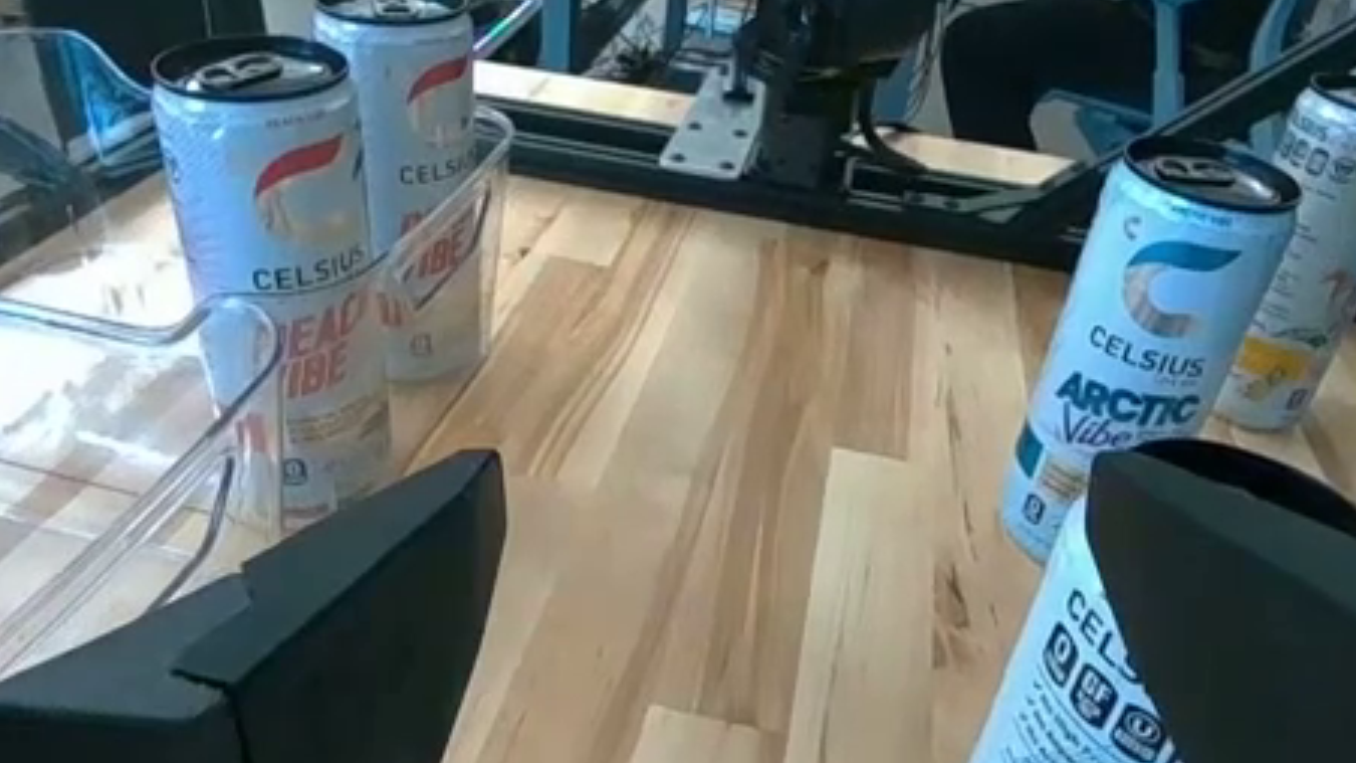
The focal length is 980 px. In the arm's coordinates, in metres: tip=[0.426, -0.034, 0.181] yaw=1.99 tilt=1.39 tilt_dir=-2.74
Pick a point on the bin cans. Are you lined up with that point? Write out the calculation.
Bin cans: at (323, 200)
Where the gripper would land if it went straight down: below the picture
Error right in the picture ≈ -0.129 m
Error up in the picture ≈ 0.194 m
Picture right, in the arm's axes = (cos(yaw), sin(yaw)) = (cos(1.99), sin(1.99)) = (-0.407, 0.913)
Picture up, in the arm's axes = (-sin(yaw), cos(yaw)) = (-0.913, -0.407)
Move = error right * picture right + error up * picture up = -0.129 * (-0.407, 0.913) + 0.194 * (-0.913, -0.407) = (-0.125, -0.197) m
Target = tip + move = (0.426, -0.034) + (-0.125, -0.197) = (0.301, -0.231) m
Distance to move = sqrt((-0.125)^2 + (-0.197)^2) = 0.233 m
Lined up (within 0.02 m)? 0.233 >= 0.02, so no
